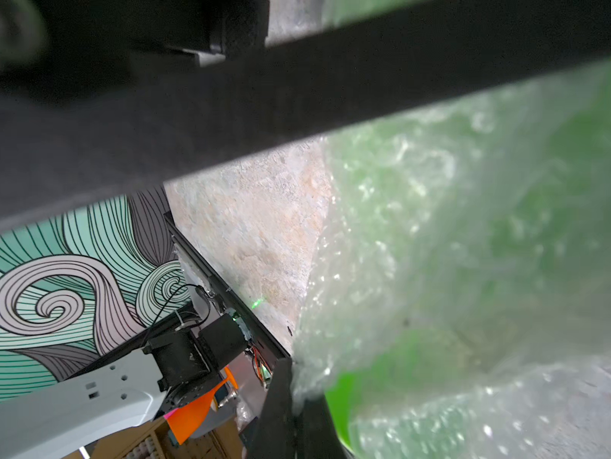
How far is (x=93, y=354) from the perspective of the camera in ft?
1.958

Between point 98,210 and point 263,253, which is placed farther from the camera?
point 98,210

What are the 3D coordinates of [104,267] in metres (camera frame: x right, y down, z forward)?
(-0.440, 0.077, 0.533)

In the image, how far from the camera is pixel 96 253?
0.511 m

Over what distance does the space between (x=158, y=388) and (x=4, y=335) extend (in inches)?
16.95

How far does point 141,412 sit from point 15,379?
0.480m

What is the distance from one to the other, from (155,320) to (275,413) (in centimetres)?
75.8

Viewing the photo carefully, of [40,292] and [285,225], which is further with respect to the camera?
[40,292]

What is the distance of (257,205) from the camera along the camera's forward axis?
247 mm

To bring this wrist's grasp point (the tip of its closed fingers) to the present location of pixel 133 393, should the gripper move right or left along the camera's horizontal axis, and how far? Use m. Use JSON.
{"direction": "left", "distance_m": 0.191}

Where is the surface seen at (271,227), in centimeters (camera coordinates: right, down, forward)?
(-3.3, -0.2, 24.5)

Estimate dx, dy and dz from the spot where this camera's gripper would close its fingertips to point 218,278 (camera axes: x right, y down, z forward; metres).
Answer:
(-0.154, 0.033, 0.365)

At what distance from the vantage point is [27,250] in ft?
1.408

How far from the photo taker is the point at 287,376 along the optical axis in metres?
0.083

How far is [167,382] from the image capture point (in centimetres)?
31.4

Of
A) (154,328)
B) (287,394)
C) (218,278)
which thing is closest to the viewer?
(287,394)

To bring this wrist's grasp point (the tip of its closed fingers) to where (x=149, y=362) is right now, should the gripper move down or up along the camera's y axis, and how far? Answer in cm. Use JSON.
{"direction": "down", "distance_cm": 10.8}

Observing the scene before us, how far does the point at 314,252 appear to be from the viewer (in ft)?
0.686

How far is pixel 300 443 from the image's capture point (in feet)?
0.208

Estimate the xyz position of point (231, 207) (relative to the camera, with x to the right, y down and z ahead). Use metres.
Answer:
(-0.087, -0.025, 0.295)

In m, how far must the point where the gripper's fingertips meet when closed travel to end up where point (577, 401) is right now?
0.120

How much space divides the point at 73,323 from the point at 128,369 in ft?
1.262

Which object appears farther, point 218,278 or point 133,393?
point 218,278

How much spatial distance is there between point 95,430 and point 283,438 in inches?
12.41

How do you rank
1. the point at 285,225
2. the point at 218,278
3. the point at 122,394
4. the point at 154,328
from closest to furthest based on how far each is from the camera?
the point at 285,225
the point at 122,394
the point at 218,278
the point at 154,328

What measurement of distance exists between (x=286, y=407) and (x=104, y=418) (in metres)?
0.301

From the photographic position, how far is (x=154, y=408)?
301 mm
